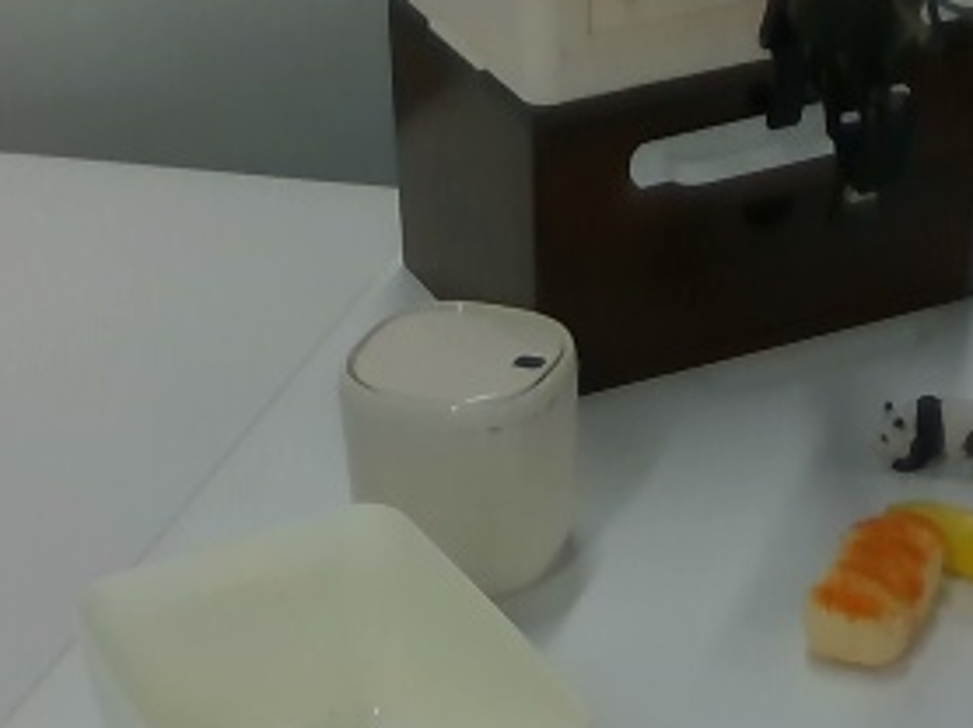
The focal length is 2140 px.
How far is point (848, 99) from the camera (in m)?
1.25
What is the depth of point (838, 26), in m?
1.20
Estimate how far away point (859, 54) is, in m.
1.22
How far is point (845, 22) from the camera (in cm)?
120.1
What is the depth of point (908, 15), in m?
1.21
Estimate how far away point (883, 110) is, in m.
1.21
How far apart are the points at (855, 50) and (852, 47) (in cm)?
0.3
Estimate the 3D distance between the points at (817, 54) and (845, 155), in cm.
6.4
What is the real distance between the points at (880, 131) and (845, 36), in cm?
5.7
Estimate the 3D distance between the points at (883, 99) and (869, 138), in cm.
2.3
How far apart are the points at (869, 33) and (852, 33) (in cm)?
1.0
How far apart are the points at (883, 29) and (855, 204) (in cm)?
11.6
